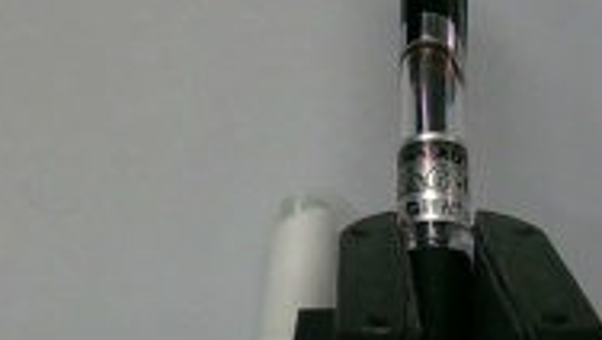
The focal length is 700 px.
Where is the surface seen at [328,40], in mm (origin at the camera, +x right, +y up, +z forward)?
(7, 31, 173)

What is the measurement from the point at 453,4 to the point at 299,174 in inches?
2.32

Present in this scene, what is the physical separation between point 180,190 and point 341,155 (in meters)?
0.037

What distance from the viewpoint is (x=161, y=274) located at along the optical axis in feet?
0.493

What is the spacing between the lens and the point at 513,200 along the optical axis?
0.472 feet

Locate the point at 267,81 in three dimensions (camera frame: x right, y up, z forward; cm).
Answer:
(-0.7, 2.1, 17.0)

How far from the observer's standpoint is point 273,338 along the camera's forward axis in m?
0.132

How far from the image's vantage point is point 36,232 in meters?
0.161

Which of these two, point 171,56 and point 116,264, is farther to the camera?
point 171,56

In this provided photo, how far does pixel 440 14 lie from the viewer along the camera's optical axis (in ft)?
0.353

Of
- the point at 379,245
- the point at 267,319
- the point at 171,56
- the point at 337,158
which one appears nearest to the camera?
the point at 379,245

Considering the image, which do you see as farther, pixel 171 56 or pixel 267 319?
pixel 171 56

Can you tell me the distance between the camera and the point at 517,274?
81mm

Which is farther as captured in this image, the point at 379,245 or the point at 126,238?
the point at 126,238

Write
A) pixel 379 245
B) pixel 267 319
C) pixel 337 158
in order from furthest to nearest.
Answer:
pixel 337 158, pixel 267 319, pixel 379 245

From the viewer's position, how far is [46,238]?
0.524 ft

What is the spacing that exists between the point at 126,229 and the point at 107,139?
0.082ft

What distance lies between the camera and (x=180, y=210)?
157 mm

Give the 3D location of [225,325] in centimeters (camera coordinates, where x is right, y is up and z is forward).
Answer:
(-1.5, -3.2, 14.2)

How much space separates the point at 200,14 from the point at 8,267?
77 mm

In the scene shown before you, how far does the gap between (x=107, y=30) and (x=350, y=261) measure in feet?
0.403

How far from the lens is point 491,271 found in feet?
0.274

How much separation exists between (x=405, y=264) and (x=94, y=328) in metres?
0.085
